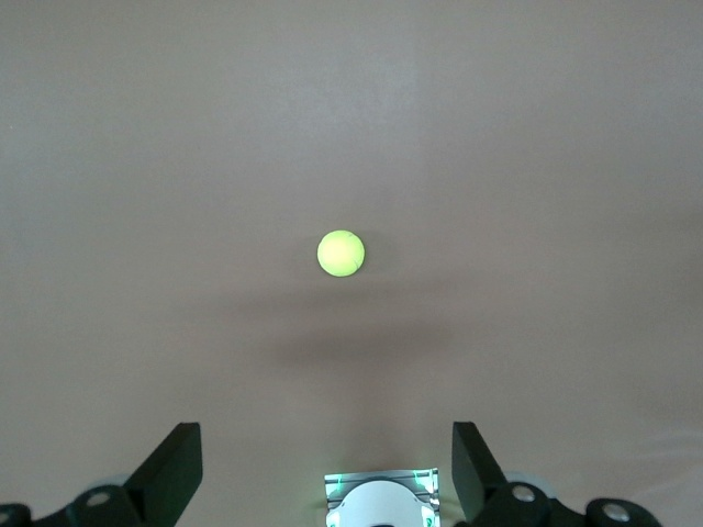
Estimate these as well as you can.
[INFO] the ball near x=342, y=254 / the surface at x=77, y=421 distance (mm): 516
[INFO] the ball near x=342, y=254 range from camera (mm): 590
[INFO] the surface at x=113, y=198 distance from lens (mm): 609
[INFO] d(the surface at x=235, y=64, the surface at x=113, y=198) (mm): 258
